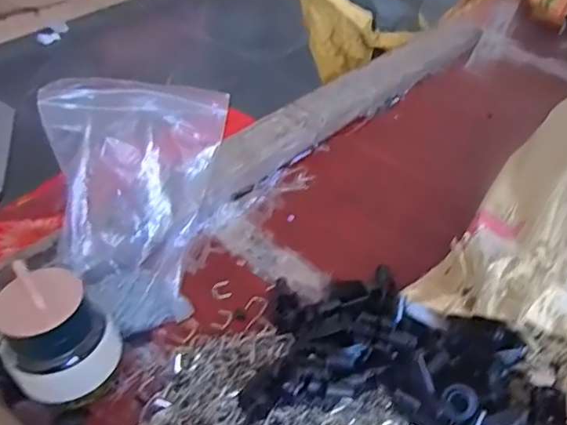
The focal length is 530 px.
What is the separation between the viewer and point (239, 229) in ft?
2.044

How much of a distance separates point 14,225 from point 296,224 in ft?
1.254

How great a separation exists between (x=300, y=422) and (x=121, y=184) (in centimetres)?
27.7

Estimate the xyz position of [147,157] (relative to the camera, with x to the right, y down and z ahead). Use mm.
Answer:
(-124, -52, 513)

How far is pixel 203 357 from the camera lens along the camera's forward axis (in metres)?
0.481

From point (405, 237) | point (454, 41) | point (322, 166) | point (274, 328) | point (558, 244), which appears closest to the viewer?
point (558, 244)

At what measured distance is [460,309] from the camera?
1.404 feet

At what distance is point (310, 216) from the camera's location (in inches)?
25.05

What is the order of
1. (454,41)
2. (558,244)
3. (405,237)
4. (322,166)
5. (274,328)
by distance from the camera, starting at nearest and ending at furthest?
(558,244) → (274,328) → (405,237) → (322,166) → (454,41)

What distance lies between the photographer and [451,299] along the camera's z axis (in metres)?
0.433

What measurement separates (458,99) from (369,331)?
49.0 centimetres

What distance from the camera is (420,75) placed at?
2.689 ft

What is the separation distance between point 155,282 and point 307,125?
0.967 ft

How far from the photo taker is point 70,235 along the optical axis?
19.64 inches

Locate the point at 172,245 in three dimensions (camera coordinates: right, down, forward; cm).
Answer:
(-10.5, 3.1, 52.7)

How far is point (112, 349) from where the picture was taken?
0.461 m

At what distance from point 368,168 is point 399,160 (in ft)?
0.157

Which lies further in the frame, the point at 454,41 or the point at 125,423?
the point at 454,41

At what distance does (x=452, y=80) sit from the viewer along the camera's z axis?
846 millimetres

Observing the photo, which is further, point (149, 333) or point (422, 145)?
point (422, 145)

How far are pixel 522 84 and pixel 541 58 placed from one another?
0.423 feet

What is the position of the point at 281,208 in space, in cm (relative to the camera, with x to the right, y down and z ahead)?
(-0.1, -0.5, 64.7)

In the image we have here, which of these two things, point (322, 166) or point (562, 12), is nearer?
point (322, 166)
